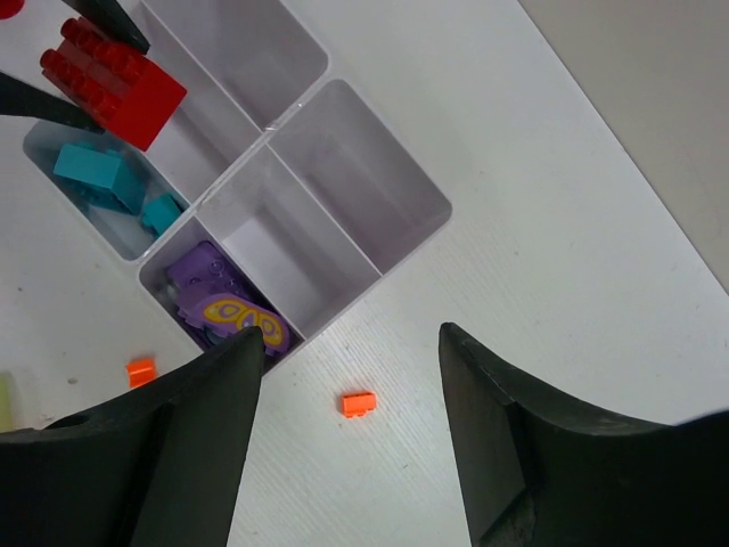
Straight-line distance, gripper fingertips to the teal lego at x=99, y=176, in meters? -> 0.198 m
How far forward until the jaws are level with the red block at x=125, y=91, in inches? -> 3.4 in
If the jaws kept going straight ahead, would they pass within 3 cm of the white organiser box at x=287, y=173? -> no
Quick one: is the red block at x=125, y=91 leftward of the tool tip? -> yes
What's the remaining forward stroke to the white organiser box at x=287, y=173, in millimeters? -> 114 mm
